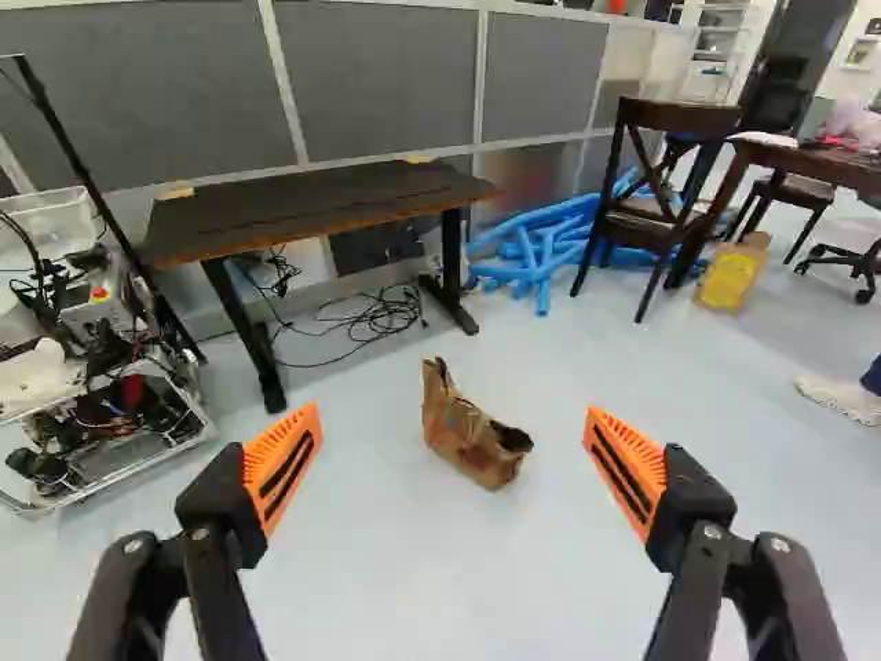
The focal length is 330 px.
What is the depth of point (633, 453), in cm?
13.7
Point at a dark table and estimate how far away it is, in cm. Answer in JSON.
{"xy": [317, 205], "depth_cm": 105.4}
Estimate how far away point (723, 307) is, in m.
1.732
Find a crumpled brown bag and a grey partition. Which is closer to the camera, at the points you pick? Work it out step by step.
Crumpled brown bag: at (464, 430), depth: about 94.0 cm
Grey partition: at (380, 75), depth: about 134.9 cm
Compare the depths: 94.0 < 134.9
Closer: crumpled brown bag
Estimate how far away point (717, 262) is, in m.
1.659
